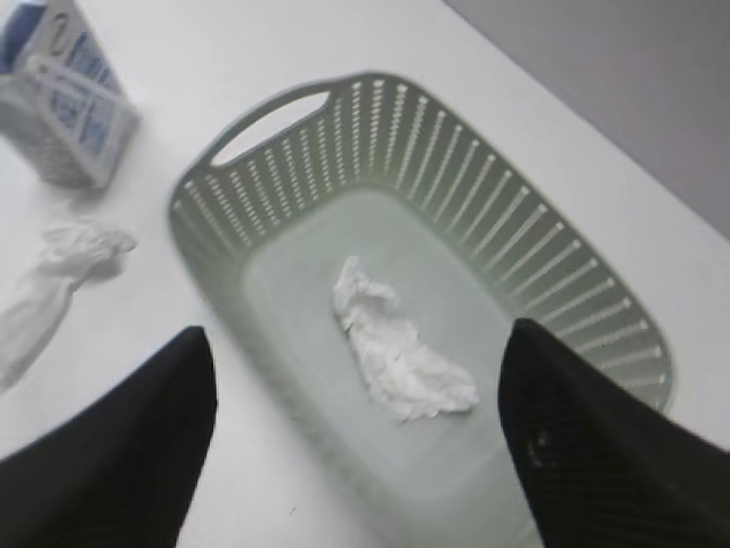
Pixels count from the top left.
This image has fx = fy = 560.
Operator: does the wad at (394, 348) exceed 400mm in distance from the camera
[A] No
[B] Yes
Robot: [A] No
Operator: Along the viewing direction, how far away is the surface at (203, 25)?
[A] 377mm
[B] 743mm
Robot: [A] 377mm
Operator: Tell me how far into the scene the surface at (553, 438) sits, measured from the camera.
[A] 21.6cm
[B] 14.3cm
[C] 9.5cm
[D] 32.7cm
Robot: [C] 9.5cm
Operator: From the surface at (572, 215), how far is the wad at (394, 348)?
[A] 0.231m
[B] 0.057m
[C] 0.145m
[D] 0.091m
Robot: [C] 0.145m
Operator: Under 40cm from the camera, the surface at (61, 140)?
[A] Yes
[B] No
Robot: [A] Yes
